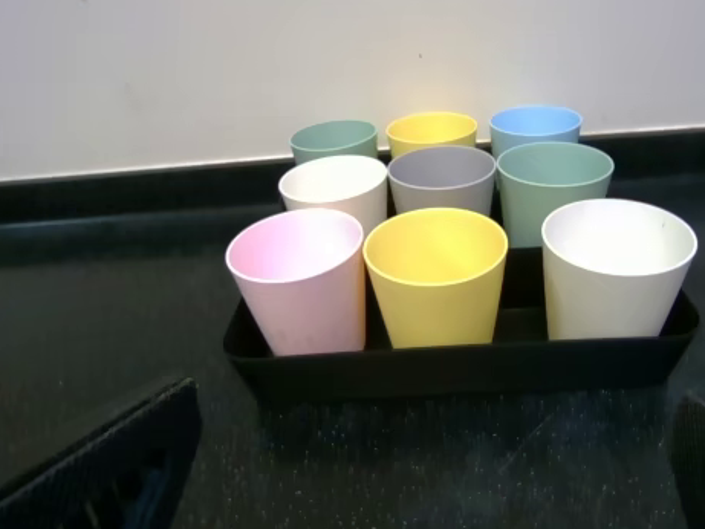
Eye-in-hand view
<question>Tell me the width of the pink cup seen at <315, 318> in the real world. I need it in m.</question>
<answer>approximately 0.074m</answer>
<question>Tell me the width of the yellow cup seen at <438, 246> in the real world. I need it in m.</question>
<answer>approximately 0.075m</answer>
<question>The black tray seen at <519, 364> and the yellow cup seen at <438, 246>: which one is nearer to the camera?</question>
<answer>the black tray</answer>
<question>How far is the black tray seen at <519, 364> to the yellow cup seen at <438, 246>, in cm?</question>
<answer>approximately 9.9cm</answer>
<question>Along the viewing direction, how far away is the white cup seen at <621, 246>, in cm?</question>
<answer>approximately 32.9cm</answer>
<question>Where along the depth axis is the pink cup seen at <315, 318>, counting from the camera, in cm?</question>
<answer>approximately 29.1cm</answer>
